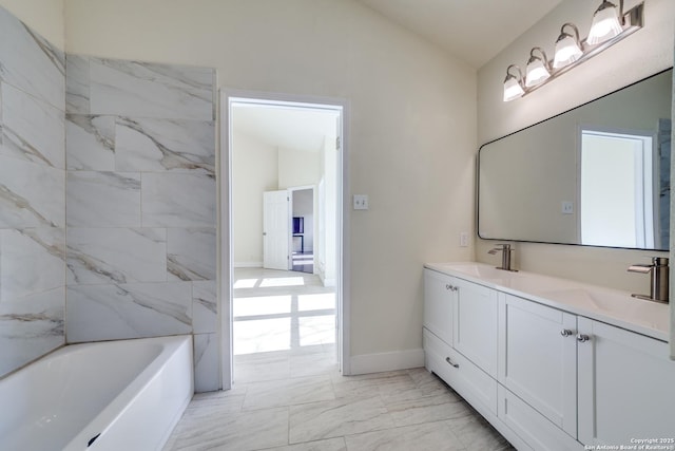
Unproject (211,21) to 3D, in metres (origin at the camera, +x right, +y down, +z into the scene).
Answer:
(-0.86, -1.39, 1.74)

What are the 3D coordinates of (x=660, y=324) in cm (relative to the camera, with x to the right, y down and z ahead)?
(106, 32, 84)

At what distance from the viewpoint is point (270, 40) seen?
1.81 m

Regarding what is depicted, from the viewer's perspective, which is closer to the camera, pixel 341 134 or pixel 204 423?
pixel 204 423

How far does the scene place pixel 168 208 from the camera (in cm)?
170

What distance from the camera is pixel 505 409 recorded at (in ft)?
4.33

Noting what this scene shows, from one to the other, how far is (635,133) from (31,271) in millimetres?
3122

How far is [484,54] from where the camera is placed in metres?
2.00

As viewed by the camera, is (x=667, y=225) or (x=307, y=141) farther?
(x=307, y=141)

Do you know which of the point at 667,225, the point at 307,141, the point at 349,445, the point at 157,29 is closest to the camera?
the point at 667,225

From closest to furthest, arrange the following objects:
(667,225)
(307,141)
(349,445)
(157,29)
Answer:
(667,225) → (349,445) → (157,29) → (307,141)

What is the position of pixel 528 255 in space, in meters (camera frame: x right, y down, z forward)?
(1.30, 0.20, 1.74)

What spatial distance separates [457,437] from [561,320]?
87 centimetres

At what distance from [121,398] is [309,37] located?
234 centimetres

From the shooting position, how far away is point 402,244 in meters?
2.03

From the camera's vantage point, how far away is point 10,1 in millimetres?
1295

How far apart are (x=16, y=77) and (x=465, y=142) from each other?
112 inches

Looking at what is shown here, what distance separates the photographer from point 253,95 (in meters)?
1.78

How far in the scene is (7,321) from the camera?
50.0 inches

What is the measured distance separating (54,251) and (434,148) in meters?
2.65

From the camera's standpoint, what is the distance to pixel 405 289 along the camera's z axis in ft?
6.68

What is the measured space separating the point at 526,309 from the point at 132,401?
179 cm

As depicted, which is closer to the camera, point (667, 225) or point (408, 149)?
point (667, 225)
